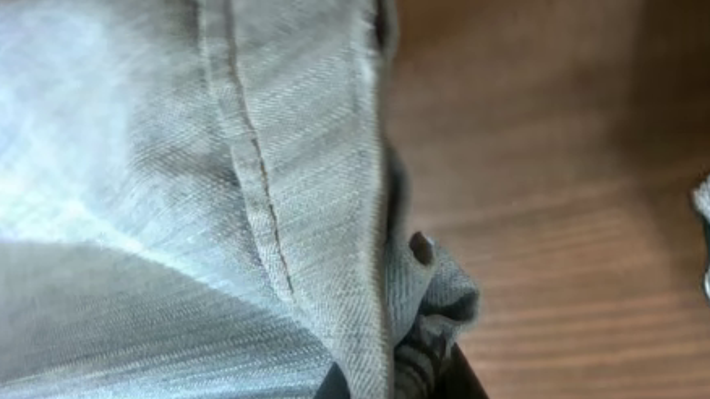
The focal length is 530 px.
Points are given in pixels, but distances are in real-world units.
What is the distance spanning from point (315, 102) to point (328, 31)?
0.020 meters

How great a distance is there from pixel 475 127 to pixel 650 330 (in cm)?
10.4

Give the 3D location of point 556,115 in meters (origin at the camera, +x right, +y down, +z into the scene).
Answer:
(0.066, -0.027, 0.166)

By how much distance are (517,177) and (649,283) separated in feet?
0.207

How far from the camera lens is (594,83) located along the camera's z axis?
15.7 cm

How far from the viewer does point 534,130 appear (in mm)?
170

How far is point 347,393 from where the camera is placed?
73mm

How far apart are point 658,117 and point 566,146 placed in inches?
1.17

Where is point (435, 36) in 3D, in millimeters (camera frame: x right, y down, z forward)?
(26, -53, 166)

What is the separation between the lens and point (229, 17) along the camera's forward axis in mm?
149

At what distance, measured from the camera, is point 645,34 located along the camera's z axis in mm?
146

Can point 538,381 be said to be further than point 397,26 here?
Yes

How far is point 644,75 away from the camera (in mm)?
151

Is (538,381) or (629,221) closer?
(629,221)

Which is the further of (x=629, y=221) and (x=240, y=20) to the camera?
(x=629, y=221)

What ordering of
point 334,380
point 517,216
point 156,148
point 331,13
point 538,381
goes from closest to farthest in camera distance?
point 334,380 → point 331,13 → point 156,148 → point 517,216 → point 538,381

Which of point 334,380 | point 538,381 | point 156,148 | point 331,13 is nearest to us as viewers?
point 334,380

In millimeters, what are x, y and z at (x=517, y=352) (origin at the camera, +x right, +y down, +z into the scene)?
(68, 64, 217)

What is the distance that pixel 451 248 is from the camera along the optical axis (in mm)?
202

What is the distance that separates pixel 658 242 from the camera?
175 millimetres

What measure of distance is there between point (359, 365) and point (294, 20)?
0.323 feet

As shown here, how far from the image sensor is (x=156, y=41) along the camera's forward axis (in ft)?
0.519
